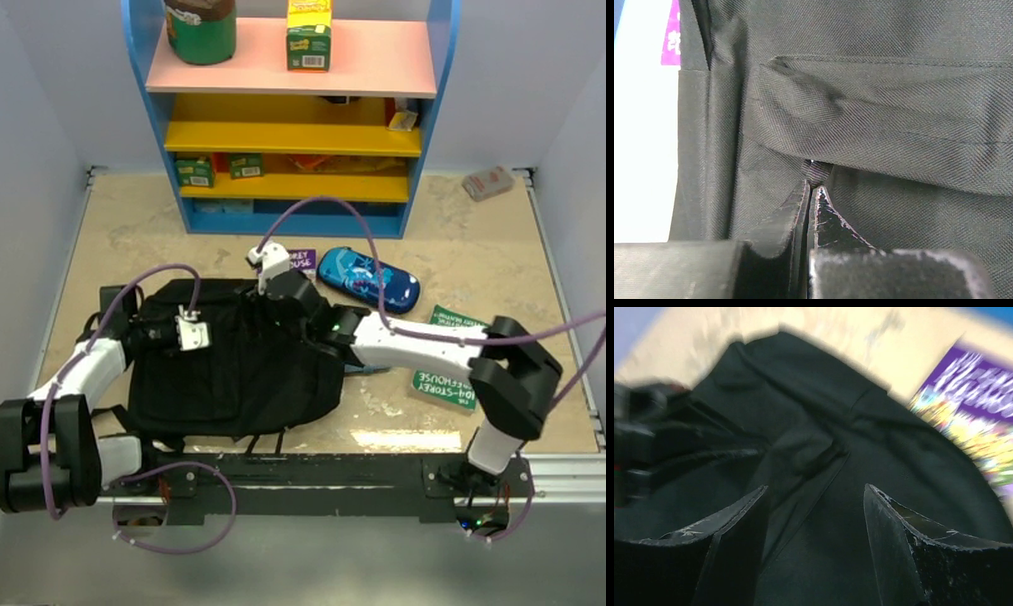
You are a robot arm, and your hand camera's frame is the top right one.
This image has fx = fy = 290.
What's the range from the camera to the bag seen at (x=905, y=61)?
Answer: The camera sees the bag seen at (x=905, y=61) at a depth of 148 mm.
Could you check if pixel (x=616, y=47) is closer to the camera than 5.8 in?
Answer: no
